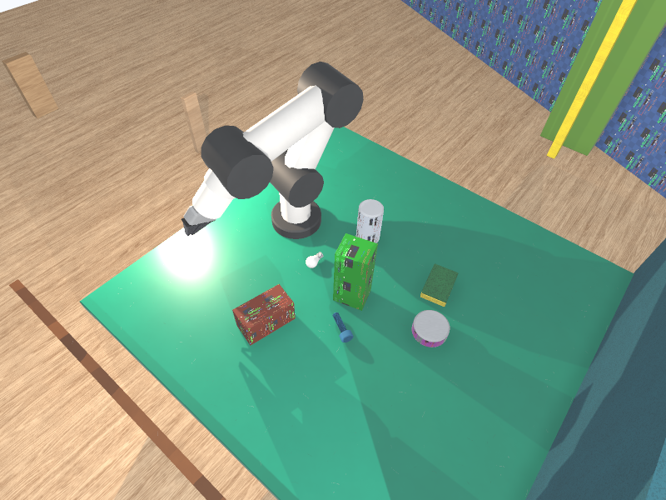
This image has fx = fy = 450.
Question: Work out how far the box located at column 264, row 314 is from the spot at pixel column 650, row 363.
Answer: Best guess: 71.6 cm.

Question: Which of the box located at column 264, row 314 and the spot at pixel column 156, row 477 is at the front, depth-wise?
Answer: It's the box located at column 264, row 314.

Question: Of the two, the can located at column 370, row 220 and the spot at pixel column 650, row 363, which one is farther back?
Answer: The farther one is the can located at column 370, row 220.

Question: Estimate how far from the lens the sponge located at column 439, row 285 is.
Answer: It's roughly 112.6 cm from the lens.

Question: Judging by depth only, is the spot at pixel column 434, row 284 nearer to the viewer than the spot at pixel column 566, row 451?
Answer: no

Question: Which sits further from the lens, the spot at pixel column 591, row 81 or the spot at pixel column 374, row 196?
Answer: That's the spot at pixel column 591, row 81.

